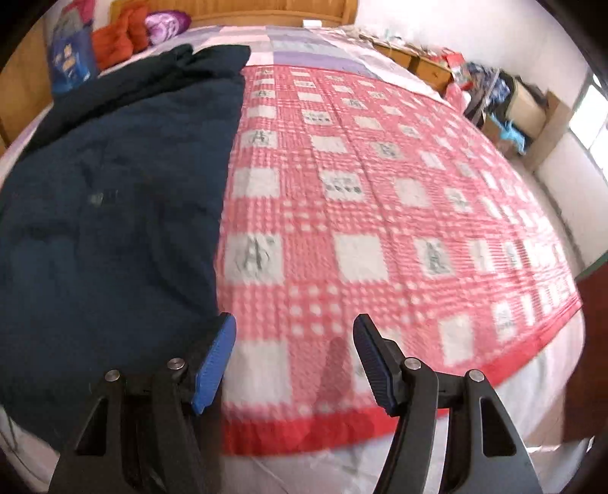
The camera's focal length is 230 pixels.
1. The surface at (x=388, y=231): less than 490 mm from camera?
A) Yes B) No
A)
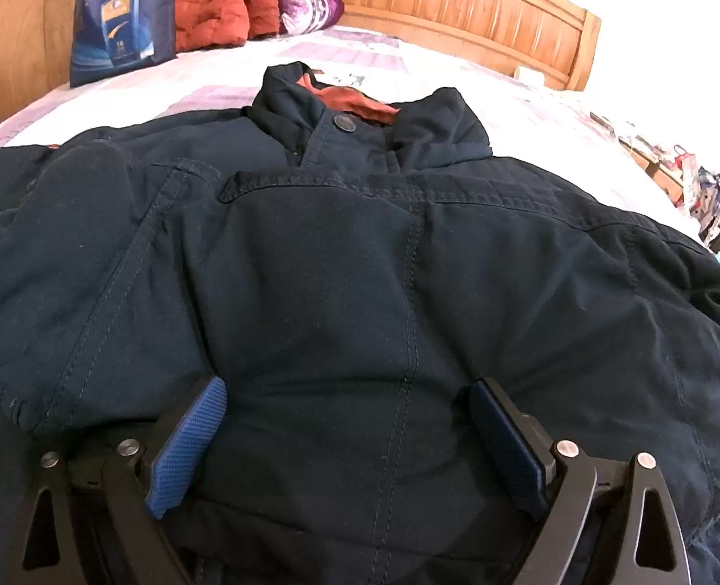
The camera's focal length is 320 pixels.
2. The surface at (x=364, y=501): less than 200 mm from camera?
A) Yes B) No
A)
